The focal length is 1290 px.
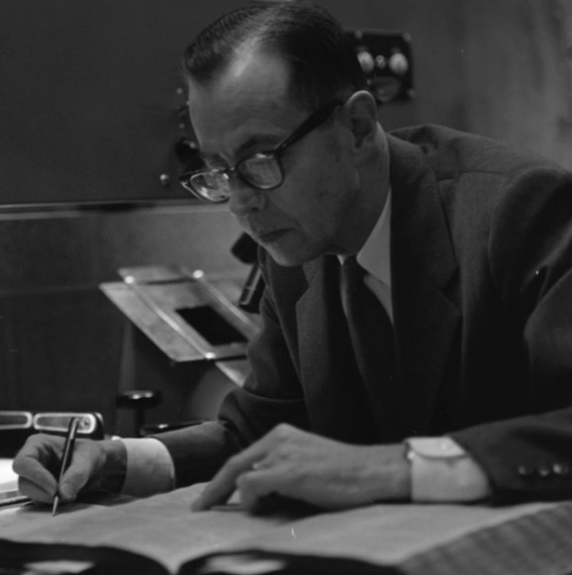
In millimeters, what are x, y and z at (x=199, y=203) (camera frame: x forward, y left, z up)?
(2239, 151, 147)

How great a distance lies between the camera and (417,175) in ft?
4.17

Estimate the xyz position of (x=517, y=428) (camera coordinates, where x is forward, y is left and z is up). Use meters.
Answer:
(0.98, -0.17, -0.11)

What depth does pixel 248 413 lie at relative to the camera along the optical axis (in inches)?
56.8

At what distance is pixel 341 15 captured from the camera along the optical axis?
2.08 metres

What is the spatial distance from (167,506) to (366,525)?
251 mm

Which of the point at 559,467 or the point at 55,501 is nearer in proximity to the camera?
the point at 559,467

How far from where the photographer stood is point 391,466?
967mm

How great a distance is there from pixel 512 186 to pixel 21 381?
134cm

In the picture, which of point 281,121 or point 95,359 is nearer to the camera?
point 281,121

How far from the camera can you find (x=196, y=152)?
74.8 inches

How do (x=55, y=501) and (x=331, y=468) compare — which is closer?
(x=331, y=468)

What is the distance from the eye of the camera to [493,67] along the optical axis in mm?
2314

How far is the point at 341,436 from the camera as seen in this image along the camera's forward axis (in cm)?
134

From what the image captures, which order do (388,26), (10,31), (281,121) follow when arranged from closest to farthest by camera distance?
(281,121) < (10,31) < (388,26)

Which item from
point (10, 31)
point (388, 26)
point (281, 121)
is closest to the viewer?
point (281, 121)

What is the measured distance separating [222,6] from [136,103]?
0.73 feet

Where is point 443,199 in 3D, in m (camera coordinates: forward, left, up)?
(1.24, -0.15, 0.08)

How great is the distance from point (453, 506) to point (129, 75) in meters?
1.07

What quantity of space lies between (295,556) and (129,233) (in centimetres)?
172

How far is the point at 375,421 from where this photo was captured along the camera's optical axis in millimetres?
1295

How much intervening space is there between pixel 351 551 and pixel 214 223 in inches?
73.1

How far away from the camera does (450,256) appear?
120cm
